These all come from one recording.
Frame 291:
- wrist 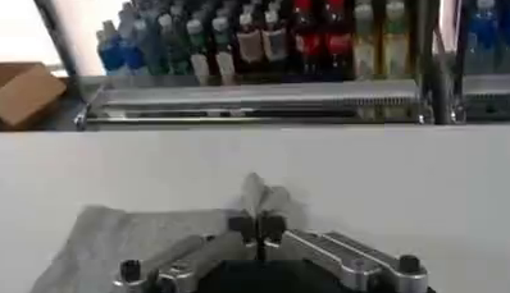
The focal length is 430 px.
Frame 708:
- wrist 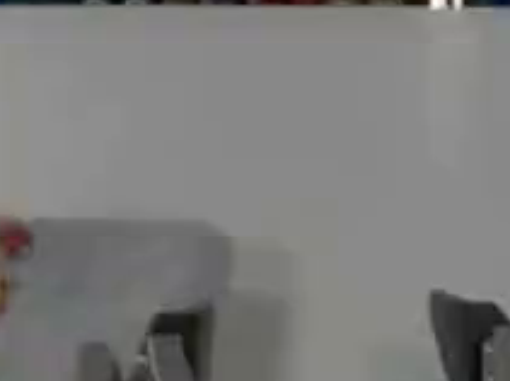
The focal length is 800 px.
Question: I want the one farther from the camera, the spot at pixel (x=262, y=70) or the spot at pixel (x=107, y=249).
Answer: the spot at pixel (x=262, y=70)

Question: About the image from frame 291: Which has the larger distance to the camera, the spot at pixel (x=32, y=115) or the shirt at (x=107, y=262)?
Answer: the spot at pixel (x=32, y=115)

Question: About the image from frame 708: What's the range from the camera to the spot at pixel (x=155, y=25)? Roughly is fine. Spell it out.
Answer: five hundred forty-nine millimetres

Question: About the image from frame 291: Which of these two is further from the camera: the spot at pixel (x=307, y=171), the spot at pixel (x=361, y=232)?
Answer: the spot at pixel (x=307, y=171)

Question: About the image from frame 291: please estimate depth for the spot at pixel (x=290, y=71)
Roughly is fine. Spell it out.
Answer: one thousand ninety-five millimetres

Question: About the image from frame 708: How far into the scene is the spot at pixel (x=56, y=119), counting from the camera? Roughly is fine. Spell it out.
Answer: four hundred forty-eight millimetres

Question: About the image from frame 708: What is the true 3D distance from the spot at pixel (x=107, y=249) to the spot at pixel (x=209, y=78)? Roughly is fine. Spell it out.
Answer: one hundred sixty-one millimetres

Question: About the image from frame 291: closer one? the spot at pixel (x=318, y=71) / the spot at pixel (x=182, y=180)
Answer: the spot at pixel (x=182, y=180)

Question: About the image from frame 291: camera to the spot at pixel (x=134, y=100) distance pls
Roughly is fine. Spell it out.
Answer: one thousand two hundred twenty-four millimetres

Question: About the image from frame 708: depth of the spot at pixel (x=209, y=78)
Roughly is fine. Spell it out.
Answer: four hundred seventy-eight millimetres

